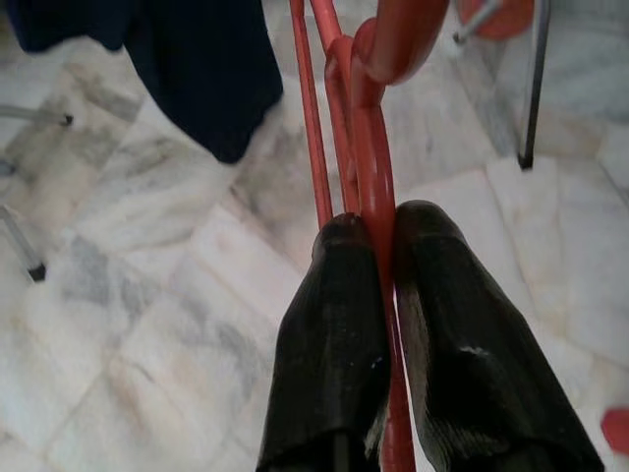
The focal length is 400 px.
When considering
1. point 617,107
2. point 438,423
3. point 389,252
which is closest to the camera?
point 438,423

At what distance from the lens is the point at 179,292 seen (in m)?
0.794

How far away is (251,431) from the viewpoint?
67.1cm

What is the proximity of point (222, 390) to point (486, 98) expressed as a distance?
834mm

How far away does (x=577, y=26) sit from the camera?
972mm

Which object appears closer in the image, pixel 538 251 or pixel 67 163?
pixel 538 251

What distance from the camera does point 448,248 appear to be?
0.071 meters

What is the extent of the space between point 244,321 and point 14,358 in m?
0.466

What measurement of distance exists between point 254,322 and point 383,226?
0.698 m

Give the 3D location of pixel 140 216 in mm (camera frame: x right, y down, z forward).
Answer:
(-385, -34, 876)

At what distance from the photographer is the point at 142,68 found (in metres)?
0.555

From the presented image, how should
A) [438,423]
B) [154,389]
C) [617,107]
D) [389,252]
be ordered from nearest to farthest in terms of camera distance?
[438,423]
[389,252]
[154,389]
[617,107]

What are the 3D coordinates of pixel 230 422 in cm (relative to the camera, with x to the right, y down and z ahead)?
(-14.4, 32.7, 68.1)

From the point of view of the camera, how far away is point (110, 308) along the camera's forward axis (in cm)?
79.8

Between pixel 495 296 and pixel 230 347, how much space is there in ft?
2.386

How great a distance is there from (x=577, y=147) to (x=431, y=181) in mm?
322

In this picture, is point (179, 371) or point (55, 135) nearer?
point (179, 371)

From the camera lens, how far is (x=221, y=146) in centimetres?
83.6

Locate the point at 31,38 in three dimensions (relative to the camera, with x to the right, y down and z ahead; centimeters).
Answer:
(-28.6, -19.6, 40.0)

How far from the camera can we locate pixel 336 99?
129mm

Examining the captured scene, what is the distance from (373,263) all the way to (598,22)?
4.085 ft

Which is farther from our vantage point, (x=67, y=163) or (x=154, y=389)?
(x=67, y=163)

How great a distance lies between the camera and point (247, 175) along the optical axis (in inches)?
35.14
